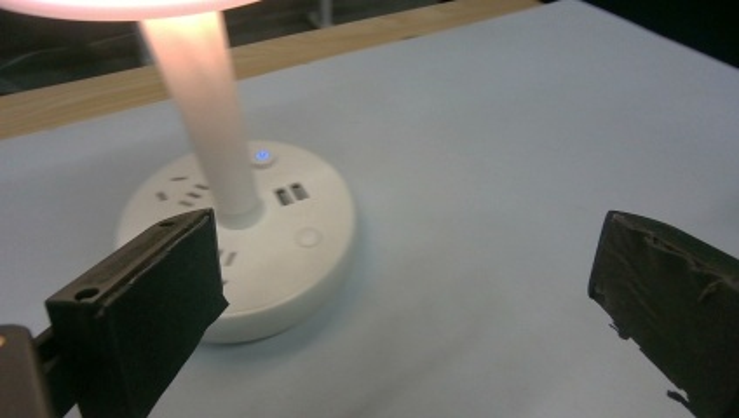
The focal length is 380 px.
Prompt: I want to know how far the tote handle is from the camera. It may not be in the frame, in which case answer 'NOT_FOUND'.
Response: NOT_FOUND

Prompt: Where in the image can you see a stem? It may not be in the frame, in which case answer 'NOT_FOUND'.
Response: (204,112)

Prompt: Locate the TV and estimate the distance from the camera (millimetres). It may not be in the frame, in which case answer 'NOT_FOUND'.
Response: NOT_FOUND

